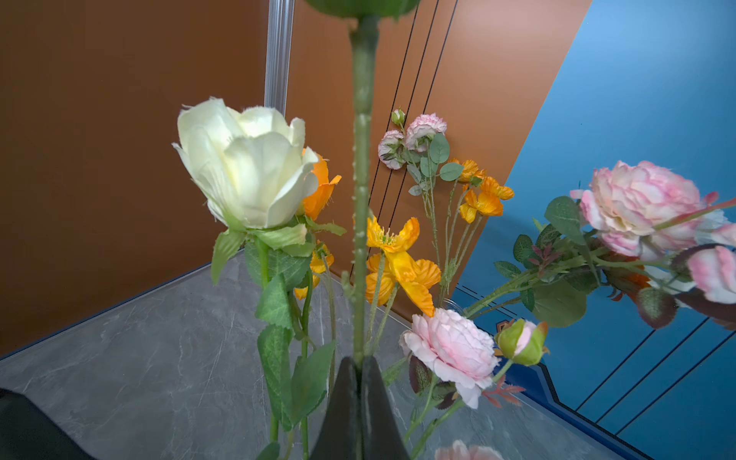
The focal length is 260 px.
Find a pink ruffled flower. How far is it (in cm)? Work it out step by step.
Pixel: (446, 340)
Edge pixels: (435, 374), (475, 325)
Apparent span = √((475 − 435)² + (374 − 325)²) = 63 px
Actual span ≈ 4.6 cm
Distance = focal length × actual span / apparent span = 260 × 4.6 / 63 = 19.0 cm
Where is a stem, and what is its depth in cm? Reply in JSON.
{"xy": [361, 69], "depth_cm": 5.9}
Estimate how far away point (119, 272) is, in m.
0.579
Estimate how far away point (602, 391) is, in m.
0.531
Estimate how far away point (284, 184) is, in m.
0.115
